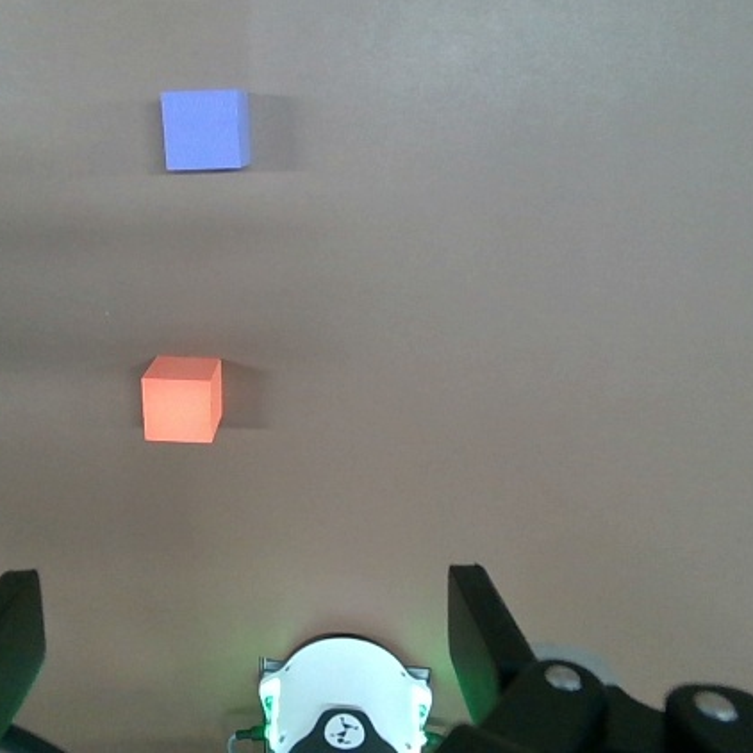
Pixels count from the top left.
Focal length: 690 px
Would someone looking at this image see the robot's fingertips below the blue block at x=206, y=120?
yes
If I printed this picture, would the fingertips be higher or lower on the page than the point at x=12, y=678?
higher
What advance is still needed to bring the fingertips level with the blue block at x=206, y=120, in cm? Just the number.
39.4
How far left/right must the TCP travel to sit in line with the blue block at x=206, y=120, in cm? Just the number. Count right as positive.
-5.2
